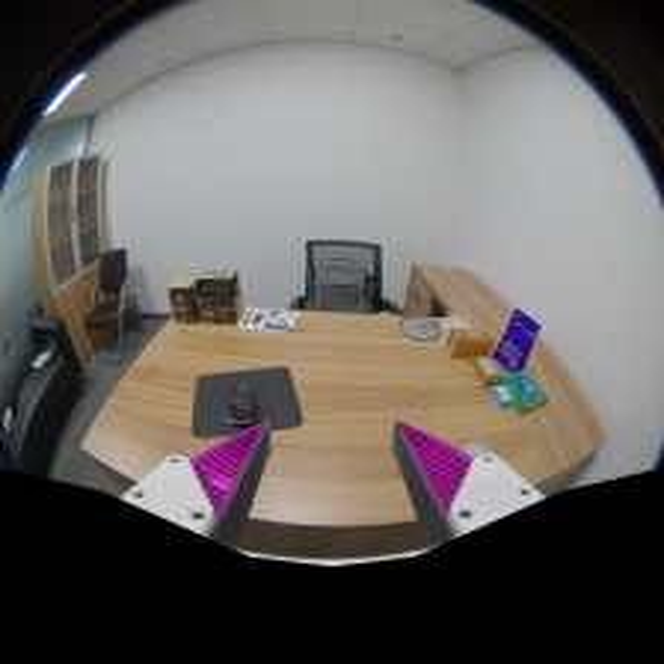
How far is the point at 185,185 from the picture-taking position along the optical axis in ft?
5.377

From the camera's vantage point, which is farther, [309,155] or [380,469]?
[309,155]

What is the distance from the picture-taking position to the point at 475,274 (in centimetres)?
162.3

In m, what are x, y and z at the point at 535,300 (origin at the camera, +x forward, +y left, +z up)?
(1.012, -1.033, 0.154)

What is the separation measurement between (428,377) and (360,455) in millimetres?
329

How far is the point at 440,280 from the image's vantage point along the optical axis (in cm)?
143.0

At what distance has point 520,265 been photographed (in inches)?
43.89

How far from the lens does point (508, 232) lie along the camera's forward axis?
1192 mm

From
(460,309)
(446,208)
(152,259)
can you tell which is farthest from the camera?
(152,259)

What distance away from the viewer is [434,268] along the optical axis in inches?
64.50

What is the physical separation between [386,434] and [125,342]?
2.517m

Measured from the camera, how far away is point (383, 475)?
1.452ft

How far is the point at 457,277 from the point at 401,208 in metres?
0.714

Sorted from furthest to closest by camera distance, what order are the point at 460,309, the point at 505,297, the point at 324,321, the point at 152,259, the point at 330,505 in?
the point at 152,259, the point at 505,297, the point at 460,309, the point at 324,321, the point at 330,505

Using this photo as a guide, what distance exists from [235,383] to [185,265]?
1.891m

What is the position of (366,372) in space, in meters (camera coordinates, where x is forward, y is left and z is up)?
(0.709, -0.093, -0.113)

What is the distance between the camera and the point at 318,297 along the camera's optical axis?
1287 millimetres

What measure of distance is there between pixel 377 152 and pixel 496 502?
6.798 ft

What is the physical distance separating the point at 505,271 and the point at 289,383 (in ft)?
4.565

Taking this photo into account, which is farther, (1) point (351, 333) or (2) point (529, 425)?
(1) point (351, 333)

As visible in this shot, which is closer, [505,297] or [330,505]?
[330,505]

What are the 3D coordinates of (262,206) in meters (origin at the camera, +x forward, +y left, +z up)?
(1.792, 0.541, 0.966)

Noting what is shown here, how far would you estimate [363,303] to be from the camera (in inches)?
52.47
